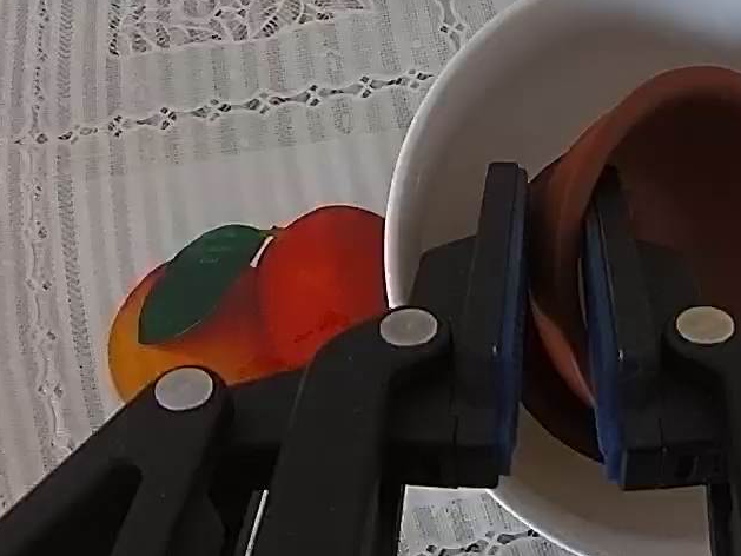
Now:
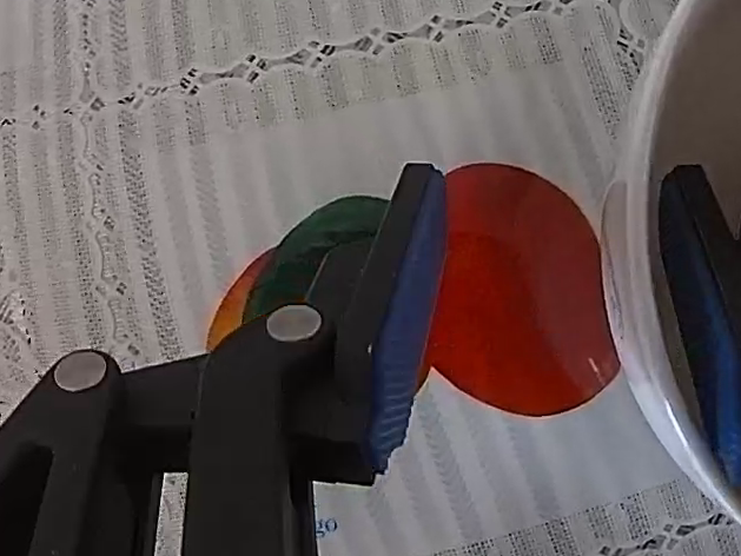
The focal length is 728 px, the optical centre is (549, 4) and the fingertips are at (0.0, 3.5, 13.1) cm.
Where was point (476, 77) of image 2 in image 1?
[341, 135]
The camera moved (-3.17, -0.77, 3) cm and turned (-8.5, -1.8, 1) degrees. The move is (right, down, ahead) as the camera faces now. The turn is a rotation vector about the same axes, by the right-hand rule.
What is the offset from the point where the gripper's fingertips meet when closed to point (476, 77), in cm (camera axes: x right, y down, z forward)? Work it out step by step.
Same point in image 1: (341, 135)
Lens distortion: too large to triangulate
Depth by eye ≈ 15.4 cm
Right of the camera = (x − centre x) × depth / focal length = (476 − 549) × 15.4 / 728 = -1.5 cm
Down from the camera = (y − centre y) × depth / focal length = (77 − 4) × 15.4 / 728 = 1.5 cm
From the fingertips = (right, down, depth) − fingertips = (-1.5, 1.5, 15.4) − (0.0, 3.5, 13.1) = (-1.5, -2.0, 2.3) cm
Is that point where the fingertips would close? no
